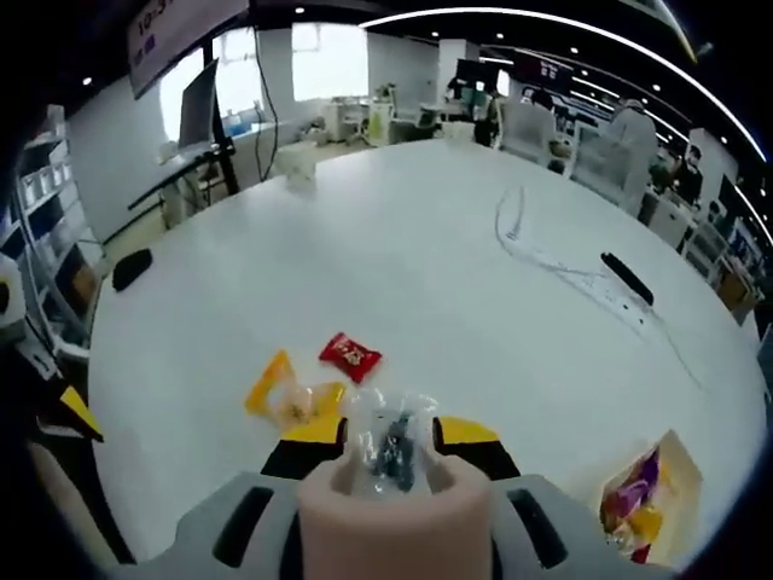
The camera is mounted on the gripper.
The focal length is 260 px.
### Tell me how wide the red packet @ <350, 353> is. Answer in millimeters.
Somewhere near 24 millimeters.

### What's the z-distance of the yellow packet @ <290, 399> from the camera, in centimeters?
It's 14.6 centimeters away.

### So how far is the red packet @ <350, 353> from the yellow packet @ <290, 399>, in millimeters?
About 56 millimeters apart.

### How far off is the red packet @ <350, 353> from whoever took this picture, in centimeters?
Somewhere near 18.3 centimeters.

